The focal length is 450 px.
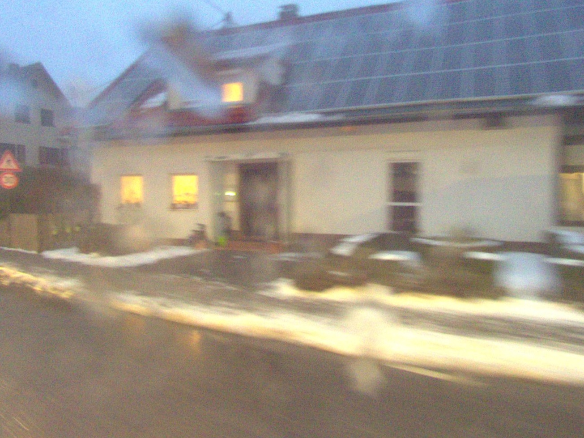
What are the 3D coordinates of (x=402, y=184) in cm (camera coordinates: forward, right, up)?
(1238, 308, 93)

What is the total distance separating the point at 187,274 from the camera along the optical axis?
30.8ft

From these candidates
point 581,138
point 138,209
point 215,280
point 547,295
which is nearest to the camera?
point 547,295

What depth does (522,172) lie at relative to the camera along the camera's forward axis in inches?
431

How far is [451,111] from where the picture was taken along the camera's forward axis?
1114 cm

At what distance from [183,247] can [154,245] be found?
144 cm

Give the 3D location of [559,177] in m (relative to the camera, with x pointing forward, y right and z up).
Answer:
(10.68, 6.43, 0.97)

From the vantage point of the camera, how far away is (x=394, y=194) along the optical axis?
1246 centimetres

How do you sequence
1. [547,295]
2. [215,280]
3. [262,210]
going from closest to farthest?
1. [547,295]
2. [215,280]
3. [262,210]

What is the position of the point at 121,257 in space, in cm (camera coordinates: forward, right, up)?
(1240, -473, -102)

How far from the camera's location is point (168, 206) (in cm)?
1506

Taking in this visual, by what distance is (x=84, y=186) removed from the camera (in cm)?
1786

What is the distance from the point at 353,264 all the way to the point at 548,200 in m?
6.41

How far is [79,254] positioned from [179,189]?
368 centimetres

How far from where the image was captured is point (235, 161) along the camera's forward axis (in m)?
13.8

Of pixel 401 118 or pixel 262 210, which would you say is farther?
pixel 262 210

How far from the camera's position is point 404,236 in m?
11.4

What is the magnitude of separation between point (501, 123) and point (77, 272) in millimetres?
10908

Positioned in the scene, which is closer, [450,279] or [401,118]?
[450,279]

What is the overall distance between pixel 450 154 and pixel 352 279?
6.36 metres

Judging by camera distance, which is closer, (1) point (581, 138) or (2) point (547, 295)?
(2) point (547, 295)

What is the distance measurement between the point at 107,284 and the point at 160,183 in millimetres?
6777

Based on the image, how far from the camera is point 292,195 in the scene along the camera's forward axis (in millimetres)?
13215
